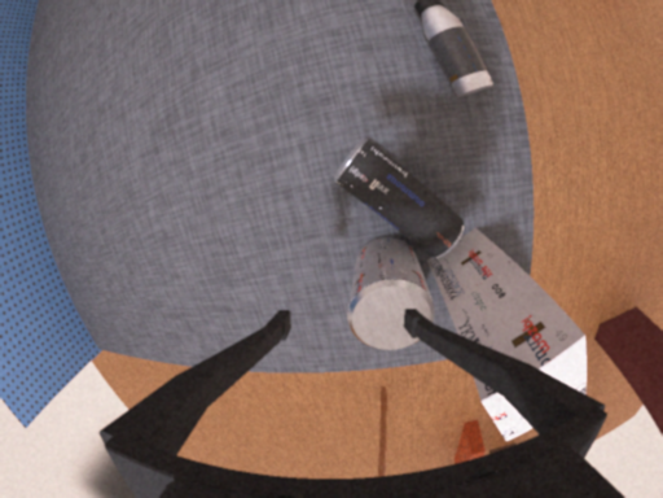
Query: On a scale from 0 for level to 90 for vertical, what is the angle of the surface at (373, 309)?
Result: 0 degrees
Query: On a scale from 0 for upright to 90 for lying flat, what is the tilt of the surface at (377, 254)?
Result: 0 degrees
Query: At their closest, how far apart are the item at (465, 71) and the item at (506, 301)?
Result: 15 cm
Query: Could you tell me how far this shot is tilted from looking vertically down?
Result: 23 degrees
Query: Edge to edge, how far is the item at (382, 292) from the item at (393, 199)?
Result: 1 cm
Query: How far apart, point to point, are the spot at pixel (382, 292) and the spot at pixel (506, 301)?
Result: 10 cm
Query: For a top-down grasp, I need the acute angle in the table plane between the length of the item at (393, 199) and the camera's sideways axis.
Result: 36 degrees
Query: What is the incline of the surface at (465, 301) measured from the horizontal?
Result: 90 degrees
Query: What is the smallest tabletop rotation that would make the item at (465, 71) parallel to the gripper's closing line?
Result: 65 degrees
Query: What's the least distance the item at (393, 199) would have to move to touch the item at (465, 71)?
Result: 10 cm
